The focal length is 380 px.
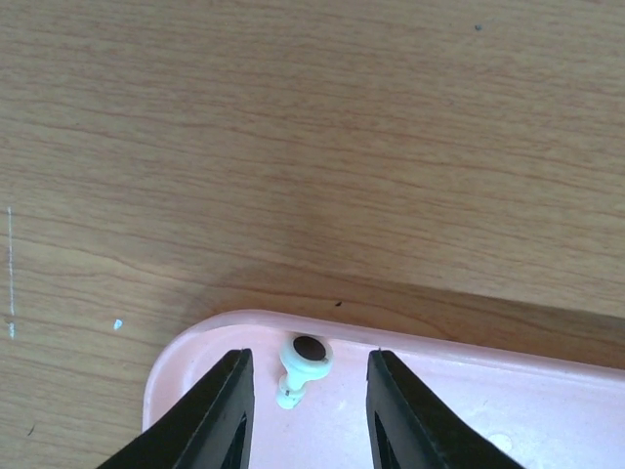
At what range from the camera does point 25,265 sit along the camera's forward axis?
0.416ft

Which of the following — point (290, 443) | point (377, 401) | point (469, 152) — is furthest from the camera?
point (290, 443)

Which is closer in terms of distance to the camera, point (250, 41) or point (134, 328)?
point (250, 41)

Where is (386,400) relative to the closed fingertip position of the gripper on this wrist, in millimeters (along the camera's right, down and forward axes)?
(15, -2, -20)

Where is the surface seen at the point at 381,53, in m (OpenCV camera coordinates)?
(0.020, -0.050, 0.103)

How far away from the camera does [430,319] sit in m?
0.115

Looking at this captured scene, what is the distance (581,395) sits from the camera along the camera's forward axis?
0.110m

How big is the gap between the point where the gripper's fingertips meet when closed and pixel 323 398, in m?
0.030

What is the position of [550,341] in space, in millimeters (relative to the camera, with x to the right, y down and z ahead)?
(72, 31, 112)

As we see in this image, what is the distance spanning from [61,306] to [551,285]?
0.155m

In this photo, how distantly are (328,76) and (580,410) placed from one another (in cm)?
12.1

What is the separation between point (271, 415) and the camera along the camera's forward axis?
124 millimetres

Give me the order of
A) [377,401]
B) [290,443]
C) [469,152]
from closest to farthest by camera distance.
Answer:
[377,401]
[469,152]
[290,443]

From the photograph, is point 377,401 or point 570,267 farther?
point 570,267

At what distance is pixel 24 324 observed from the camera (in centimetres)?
13.1

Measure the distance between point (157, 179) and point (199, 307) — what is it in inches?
1.66

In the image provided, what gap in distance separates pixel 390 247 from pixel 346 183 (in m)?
0.023

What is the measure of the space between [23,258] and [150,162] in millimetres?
57

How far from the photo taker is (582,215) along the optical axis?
105 mm

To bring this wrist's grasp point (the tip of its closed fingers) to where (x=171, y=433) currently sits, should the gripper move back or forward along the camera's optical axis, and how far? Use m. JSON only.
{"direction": "back", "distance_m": 0.039}

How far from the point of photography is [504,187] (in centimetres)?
10.6

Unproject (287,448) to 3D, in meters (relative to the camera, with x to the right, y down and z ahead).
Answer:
(-0.007, 0.070, 0.126)

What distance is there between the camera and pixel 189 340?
0.113m

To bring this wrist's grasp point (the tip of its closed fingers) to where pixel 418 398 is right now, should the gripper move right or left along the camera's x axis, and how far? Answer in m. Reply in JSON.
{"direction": "right", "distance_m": 0.018}

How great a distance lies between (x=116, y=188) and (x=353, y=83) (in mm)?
78

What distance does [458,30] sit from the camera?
0.100 metres

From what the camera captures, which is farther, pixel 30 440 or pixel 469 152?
pixel 30 440
